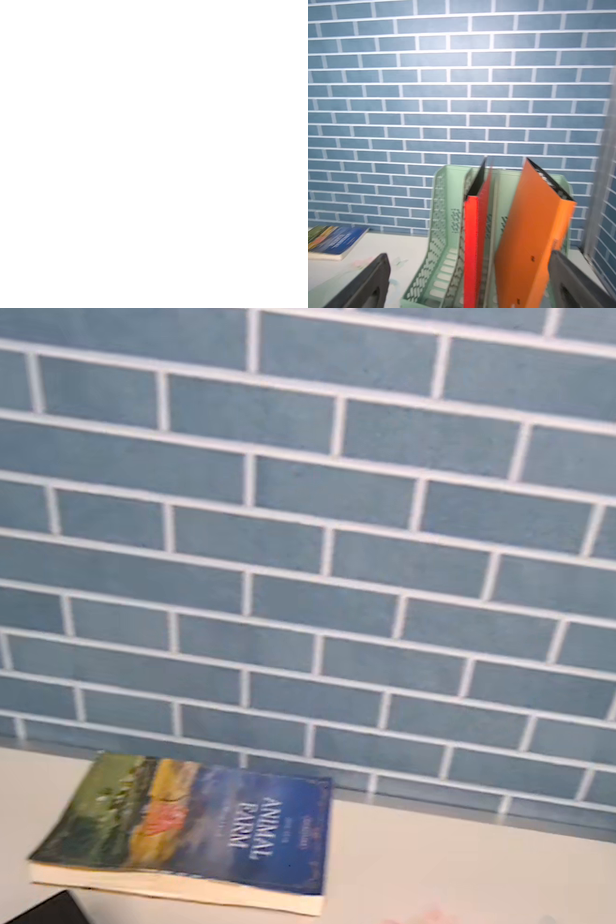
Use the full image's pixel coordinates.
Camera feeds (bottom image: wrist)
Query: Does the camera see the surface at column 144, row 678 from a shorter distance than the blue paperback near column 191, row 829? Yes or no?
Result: No
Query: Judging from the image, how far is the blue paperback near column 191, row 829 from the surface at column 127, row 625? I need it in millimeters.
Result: Approx. 167 mm
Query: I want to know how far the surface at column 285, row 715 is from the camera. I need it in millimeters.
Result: Approx. 543 mm
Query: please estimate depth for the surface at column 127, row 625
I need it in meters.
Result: Approx. 0.534 m
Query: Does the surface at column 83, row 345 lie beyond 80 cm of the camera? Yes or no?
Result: No
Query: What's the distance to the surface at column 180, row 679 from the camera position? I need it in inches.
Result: Approx. 21.5 in
